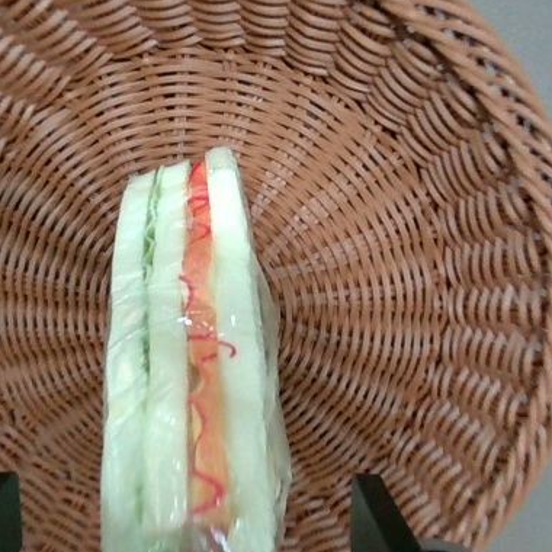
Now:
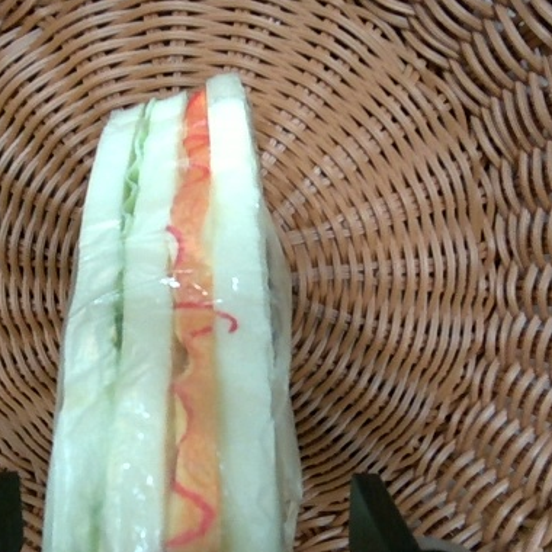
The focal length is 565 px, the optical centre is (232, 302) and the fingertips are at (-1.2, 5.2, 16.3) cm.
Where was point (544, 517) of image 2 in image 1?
[485, 491]
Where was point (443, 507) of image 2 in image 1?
[411, 488]
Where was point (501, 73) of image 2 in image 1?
[439, 138]
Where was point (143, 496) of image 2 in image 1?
[173, 479]
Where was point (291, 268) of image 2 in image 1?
[279, 297]
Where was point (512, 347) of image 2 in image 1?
[461, 355]
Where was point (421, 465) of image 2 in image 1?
[394, 454]
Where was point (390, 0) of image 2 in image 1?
[349, 81]
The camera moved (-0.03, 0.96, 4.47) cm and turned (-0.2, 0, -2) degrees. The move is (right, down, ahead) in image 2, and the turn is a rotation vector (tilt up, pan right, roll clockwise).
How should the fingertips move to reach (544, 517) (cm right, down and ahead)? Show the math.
Match in image 1: (485, 491)
Lens distortion: small
Corrected for the turn = (485, 491) rotated by (0.2, 0, 2) degrees = (478, 498)
Disparity in x = 478 - 544 = -66 px
Pixels from centre = 478 - 232 = 246 px
Depth = (focal length × move right - pixels from centre × move ahead) / disparity = (565 × (-0.03) - 246 × 4.47) / (-66) = (-16.95 - 1099.62) / (-66) = -1116.57 / (-66) = 16.9 cm
Right of the camera = (x - centre x) × depth / focal length = (544 - 232) × 16.9 / 565 = 9.3 cm
Down from the camera = (y - centre y) × depth / focal length = (517 - 302) × 16.9 / 565 = 6.4 cm
From the fingertips = (right, down, depth) - fingertips = (9.3, 6.4, 16.9) - (-1.2, 5.2, 16.3) = (10.5, 1.2, 0.6) cm
Between the fingers? no
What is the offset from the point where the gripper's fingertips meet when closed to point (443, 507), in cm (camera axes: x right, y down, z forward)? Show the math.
Match in image 1: (411, 488)
Lens distortion: small
Corrected for the turn = (411, 488) rotated by (0.2, 0, 2) degrees = (404, 492)
Disparity in x = 404 - 443 = -39 px
Pixels from centre = 404 - 232 = 172 px
Depth = (focal length × move right - pixels from centre × move ahead) / disparity = (565 × (-0.03) - 172 × 4.47) / (-39) = (-16.95 - 768.84) / (-39) = -785.79 / (-39) = 20.1 cm
Right of the camera = (x - centre x) × depth / focal length = (443 - 232) × 20.1 / 565 = 7.5 cm
Down from the camera = (y - centre y) × depth / focal length = (507 - 302) × 20.1 / 565 = 7.3 cm
From the fingertips = (right, down, depth) - fingertips = (7.5, 7.3, 20.1) - (-1.2, 5.2, 16.3) = (8.7, 2.1, 3.8) cm
Between the fingers? no
